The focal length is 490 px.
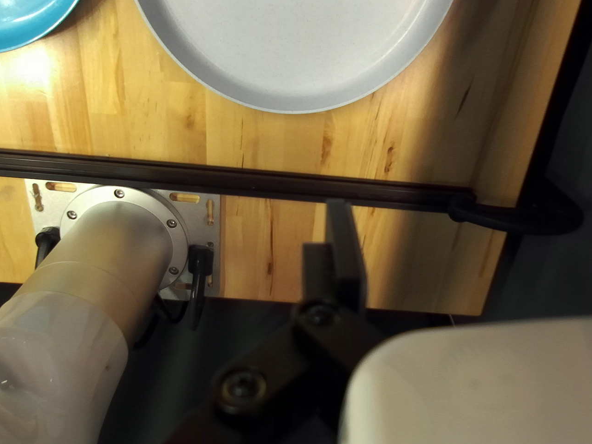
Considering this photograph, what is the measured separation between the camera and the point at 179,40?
0.394 metres

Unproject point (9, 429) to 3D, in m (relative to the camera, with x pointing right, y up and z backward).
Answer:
(-0.145, -0.105, -0.246)

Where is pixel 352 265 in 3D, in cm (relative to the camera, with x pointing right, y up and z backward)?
(1.3, -1.0, -11.3)

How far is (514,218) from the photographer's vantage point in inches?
16.98

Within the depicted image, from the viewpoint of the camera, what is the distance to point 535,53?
0.407 meters

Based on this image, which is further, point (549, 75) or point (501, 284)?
point (501, 284)

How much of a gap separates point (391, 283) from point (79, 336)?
312 mm

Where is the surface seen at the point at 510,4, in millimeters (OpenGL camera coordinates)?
(168, 170, -389)

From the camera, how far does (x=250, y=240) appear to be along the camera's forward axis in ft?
1.628

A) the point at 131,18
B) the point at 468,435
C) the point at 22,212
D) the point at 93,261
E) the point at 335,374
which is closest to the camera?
the point at 468,435

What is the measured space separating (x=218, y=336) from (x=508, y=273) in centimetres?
36.1

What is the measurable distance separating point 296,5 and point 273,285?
27.3 cm

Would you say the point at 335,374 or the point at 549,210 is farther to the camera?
the point at 549,210

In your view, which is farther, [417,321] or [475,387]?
[417,321]

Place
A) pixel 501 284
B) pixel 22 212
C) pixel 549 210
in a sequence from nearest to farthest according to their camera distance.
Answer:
1. pixel 549 210
2. pixel 22 212
3. pixel 501 284

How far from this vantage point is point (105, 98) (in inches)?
16.92

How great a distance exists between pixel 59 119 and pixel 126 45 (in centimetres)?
9.6

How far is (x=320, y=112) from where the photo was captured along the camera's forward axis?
0.431 metres

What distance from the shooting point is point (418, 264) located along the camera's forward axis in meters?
0.502

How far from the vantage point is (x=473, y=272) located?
0.504m

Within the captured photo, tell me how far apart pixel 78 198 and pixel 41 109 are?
87mm

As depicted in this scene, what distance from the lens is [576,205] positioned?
454 millimetres

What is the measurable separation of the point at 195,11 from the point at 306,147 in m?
0.145
